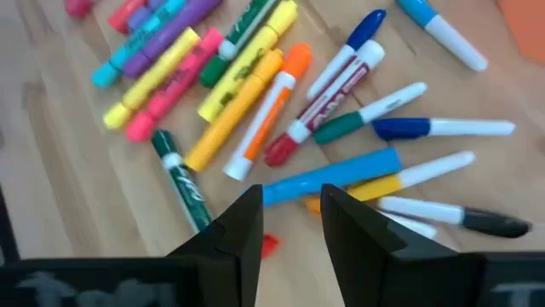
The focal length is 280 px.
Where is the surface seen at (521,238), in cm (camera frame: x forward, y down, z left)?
(17.6, 5.5, -16.0)

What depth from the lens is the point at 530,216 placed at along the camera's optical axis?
176 mm

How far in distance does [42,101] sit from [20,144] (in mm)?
55

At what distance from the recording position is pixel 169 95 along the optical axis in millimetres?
244

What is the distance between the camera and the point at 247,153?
21.4 centimetres

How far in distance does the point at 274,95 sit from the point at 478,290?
0.19 m

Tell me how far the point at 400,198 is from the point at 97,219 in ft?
0.87

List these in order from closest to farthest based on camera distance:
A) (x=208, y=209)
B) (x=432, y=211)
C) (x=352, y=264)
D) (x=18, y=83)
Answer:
1. (x=352, y=264)
2. (x=432, y=211)
3. (x=208, y=209)
4. (x=18, y=83)

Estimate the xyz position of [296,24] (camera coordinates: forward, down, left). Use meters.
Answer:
(0.236, -0.110, -0.022)

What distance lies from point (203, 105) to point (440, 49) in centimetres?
18.7

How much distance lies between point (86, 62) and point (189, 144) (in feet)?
0.53

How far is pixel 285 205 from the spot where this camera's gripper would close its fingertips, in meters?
0.11

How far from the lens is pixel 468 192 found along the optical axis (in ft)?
0.61

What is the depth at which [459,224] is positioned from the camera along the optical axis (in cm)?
18.1

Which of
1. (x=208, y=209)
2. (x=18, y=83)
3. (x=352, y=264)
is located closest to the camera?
(x=352, y=264)

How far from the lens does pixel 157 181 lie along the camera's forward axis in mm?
250

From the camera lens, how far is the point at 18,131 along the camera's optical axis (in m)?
0.31

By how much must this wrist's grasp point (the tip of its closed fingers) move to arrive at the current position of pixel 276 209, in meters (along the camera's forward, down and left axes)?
(0.109, 0.026, 0.007)

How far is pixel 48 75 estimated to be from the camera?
0.31 m

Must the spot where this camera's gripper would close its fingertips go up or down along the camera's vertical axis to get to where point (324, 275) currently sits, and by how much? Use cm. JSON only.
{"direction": "down", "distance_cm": 7.2}

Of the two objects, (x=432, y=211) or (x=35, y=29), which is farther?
(x=35, y=29)

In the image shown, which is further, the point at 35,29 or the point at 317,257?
the point at 35,29

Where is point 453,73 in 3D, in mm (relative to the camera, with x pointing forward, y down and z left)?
(199, -57, -132)

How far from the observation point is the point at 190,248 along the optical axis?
0.204 feet

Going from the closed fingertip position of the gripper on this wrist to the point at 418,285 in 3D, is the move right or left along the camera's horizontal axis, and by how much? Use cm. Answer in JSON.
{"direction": "right", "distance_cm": 1.7}

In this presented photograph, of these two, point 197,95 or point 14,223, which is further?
point 14,223

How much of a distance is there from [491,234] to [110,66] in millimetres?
338
